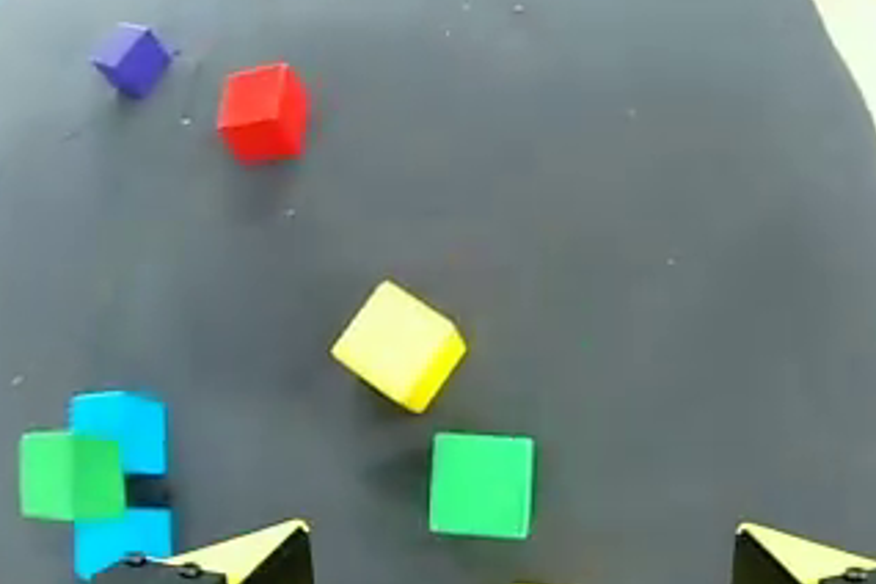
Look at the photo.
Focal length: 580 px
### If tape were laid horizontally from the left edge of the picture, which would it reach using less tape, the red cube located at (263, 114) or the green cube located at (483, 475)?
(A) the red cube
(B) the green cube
(A)

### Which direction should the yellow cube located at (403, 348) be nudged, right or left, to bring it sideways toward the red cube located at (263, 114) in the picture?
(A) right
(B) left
(B)

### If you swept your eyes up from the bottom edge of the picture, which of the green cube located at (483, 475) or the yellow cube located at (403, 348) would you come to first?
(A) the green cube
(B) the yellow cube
(A)

